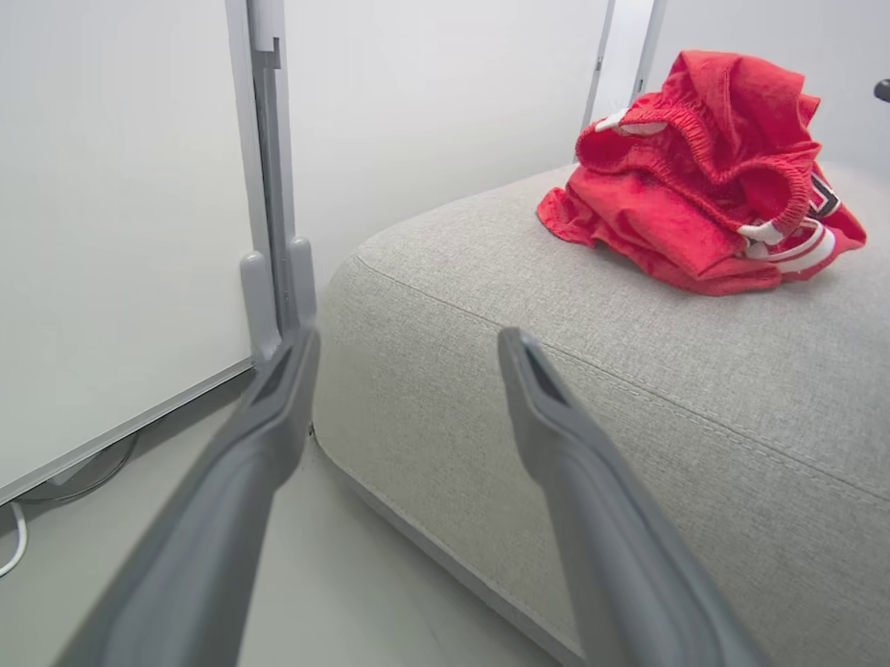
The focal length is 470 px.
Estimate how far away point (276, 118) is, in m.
0.598
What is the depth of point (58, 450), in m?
0.514
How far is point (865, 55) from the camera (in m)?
0.944
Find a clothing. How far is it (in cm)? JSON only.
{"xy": [699, 191], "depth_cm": 32.7}
